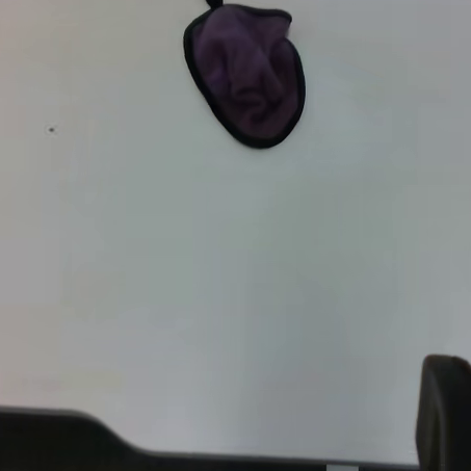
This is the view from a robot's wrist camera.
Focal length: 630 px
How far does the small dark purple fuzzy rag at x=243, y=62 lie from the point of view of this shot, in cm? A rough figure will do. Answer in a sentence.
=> Measured from the camera, the small dark purple fuzzy rag at x=243, y=62 is 58 cm away.
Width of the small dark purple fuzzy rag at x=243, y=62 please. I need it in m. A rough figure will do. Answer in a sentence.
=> The physical width of the small dark purple fuzzy rag at x=243, y=62 comes out to 0.13 m.
